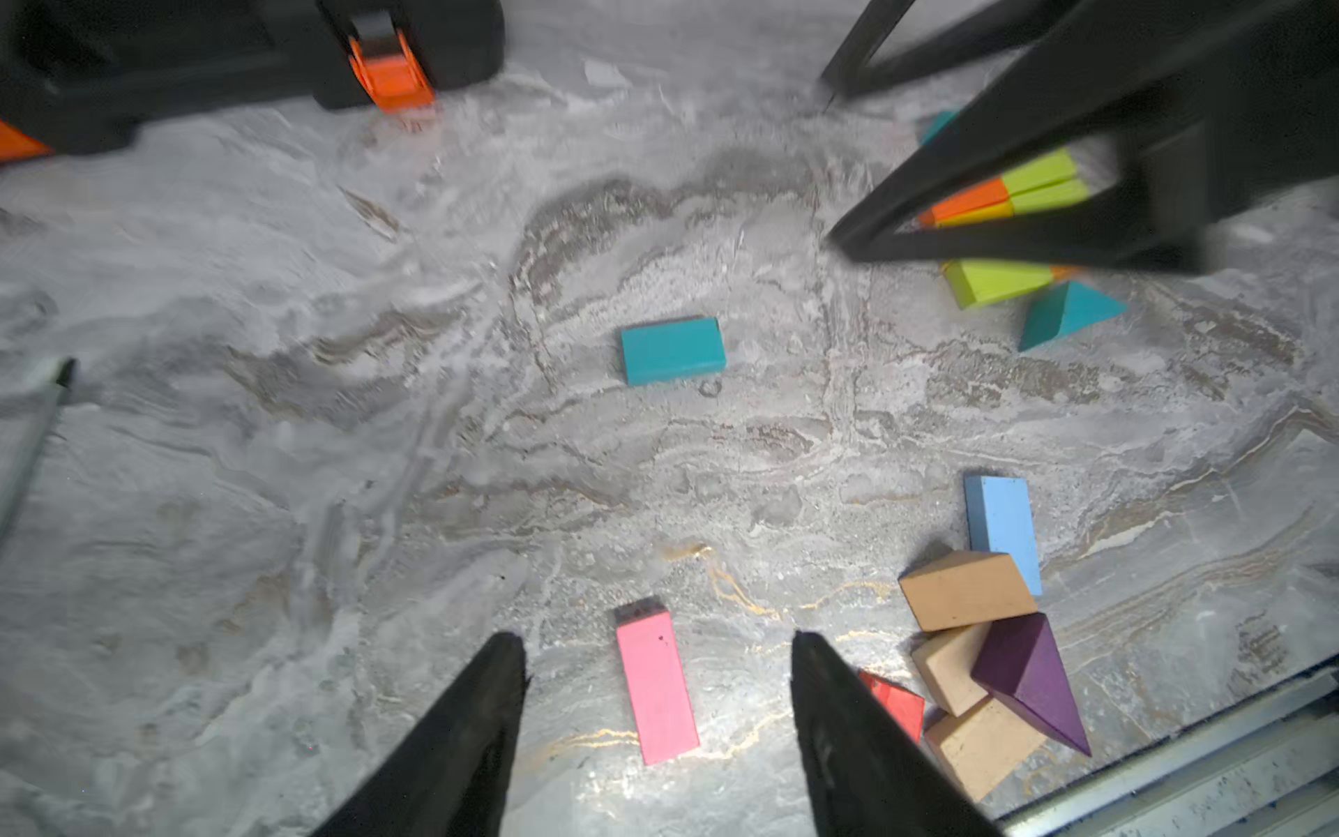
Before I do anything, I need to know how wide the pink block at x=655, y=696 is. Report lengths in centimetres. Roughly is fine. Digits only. 3
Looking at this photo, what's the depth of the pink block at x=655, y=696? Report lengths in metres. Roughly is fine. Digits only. 0.24
